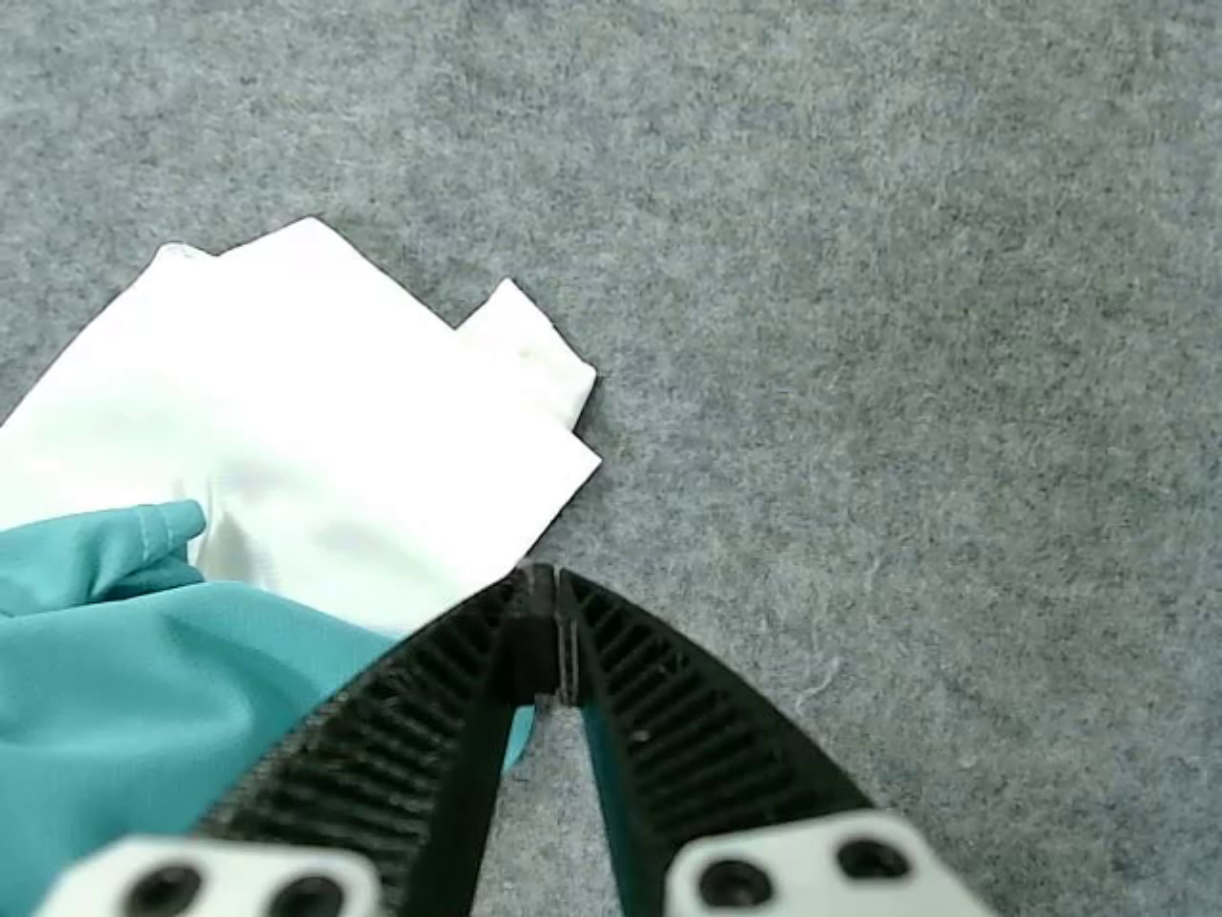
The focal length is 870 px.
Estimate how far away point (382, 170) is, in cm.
24.6
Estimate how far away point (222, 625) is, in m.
0.186
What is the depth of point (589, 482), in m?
0.246
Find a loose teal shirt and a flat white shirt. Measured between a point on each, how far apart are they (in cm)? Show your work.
Loose teal shirt: at (172, 669), depth ≈ 17.7 cm
Flat white shirt: at (325, 419), depth ≈ 23.3 cm
Offset across the image ≈ 5.5 cm
Depth offset = 23.3 − 17.7 = 5.6 cm
Straight-line distance = √(offset across the image² + depth offset²) = √(5.5² + 5.6²) = 7.8 cm
